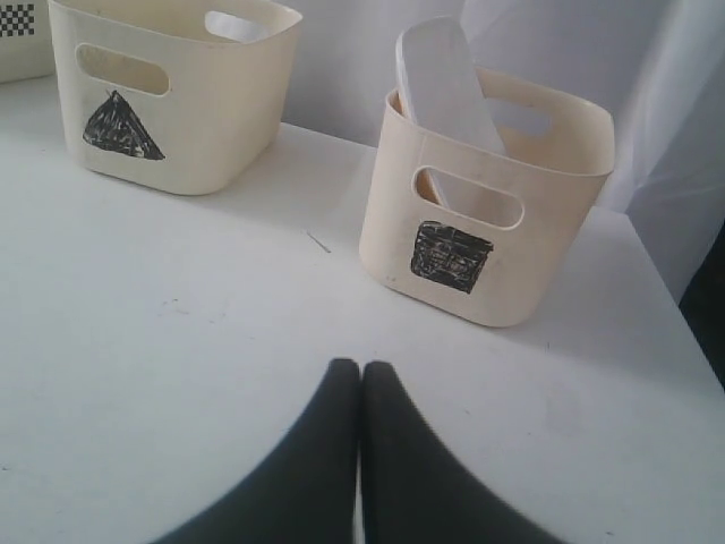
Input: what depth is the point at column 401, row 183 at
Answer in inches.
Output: 16.6 inches or so.
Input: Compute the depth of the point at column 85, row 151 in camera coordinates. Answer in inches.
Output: The camera is 20.2 inches from the point at column 85, row 151.
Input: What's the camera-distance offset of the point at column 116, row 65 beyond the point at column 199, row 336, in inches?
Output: Around 3.9 inches, I think.
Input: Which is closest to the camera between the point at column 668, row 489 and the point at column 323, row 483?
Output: The point at column 323, row 483 is nearer the lens.
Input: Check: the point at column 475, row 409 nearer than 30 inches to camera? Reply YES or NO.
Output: YES
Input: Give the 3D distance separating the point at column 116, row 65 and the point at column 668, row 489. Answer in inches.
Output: They're about 20.1 inches apart.
